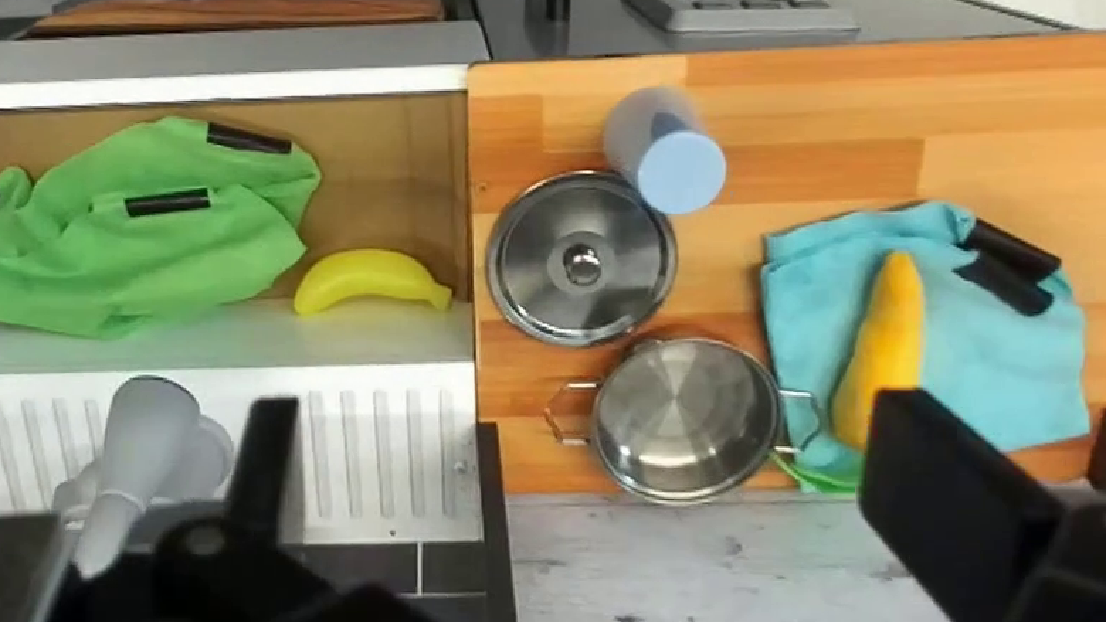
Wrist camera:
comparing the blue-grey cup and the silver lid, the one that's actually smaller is the blue-grey cup.
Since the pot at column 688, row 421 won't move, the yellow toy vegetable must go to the left in the image to meet it.
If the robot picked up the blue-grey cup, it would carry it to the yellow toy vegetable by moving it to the right in the frame.
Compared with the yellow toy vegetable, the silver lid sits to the left in the photo.
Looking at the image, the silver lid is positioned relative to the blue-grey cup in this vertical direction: down.
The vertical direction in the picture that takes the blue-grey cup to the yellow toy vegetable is down.
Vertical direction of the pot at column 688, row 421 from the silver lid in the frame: down
